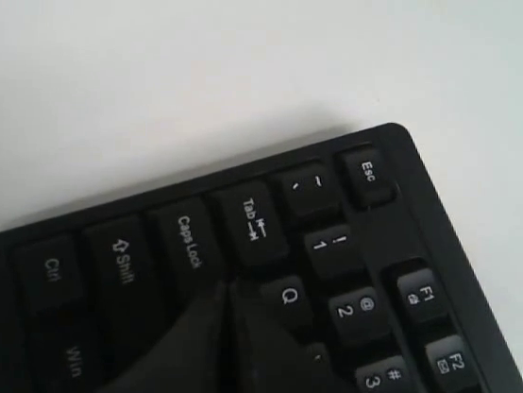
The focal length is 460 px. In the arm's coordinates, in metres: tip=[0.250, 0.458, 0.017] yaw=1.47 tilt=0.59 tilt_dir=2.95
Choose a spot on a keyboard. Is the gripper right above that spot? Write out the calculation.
Keyboard: pixel (372, 170)
Going straight down, the gripper lands at: (218, 334)
Gap right in the picture ≈ 0.044 m
Gap up in the picture ≈ 0.049 m
Picture right, in the arm's axes = (cos(yaw), sin(yaw)) = (cos(1.47), sin(1.47)) = (0.101, 0.995)
Picture up, in the arm's axes = (-sin(yaw), cos(yaw)) = (-0.995, 0.101)
Move = gap right × picture right + gap up × picture up = 0.044 × (0.101, 0.995) + 0.049 × (-0.995, 0.101) = (-0.044, 0.049) m
Goal = tip + move = (0.250, 0.458) + (-0.044, 0.049) = (0.206, 0.507) m
Length of the move = √((-0.044)² + 0.049²) = 0.066 m
Lined up (within 0.02 m)? 0.066 ≥ 0.02, so no
